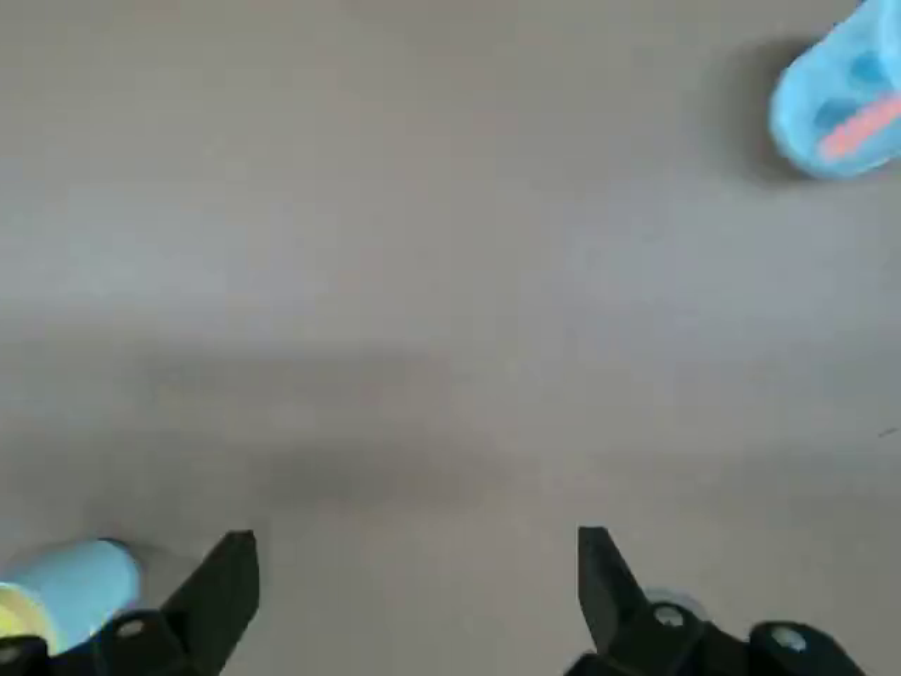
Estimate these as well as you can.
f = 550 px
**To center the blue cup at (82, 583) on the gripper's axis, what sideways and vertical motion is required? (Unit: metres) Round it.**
Move 0.23 metres left and 0.13 metres down.

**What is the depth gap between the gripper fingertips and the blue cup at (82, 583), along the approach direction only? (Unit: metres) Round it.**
0.18 metres in the pointing direction.

